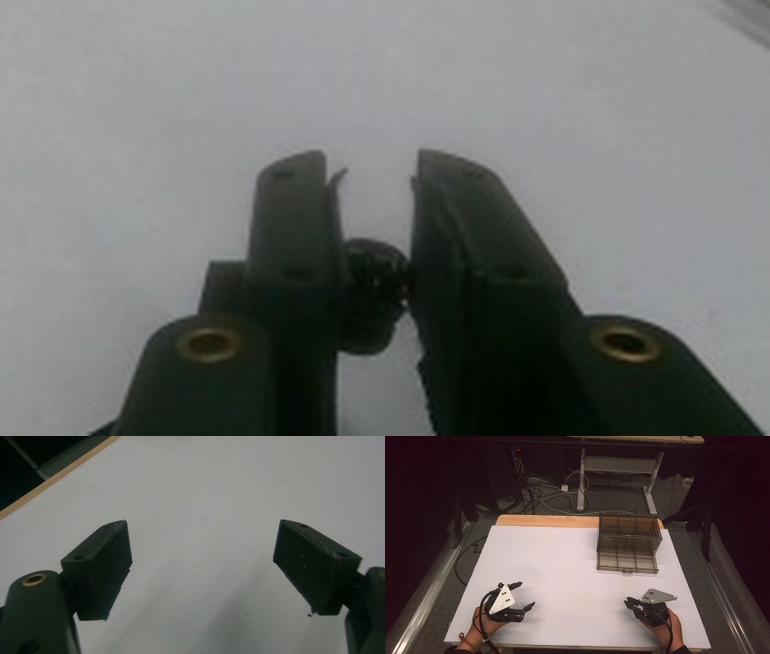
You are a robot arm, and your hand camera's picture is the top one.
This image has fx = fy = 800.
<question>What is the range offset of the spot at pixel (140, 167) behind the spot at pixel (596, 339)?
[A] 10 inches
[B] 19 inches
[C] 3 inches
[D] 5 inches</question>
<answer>C</answer>
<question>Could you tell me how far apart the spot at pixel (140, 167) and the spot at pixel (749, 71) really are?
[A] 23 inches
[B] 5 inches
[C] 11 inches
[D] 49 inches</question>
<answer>B</answer>
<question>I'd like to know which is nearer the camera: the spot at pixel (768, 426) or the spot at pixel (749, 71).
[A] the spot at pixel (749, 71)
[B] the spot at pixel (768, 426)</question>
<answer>B</answer>
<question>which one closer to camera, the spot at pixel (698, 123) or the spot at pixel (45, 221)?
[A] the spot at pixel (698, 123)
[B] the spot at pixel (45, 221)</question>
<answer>B</answer>
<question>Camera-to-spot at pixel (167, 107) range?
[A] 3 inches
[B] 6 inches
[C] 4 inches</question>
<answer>B</answer>
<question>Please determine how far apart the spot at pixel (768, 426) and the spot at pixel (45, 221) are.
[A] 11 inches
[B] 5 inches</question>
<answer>B</answer>
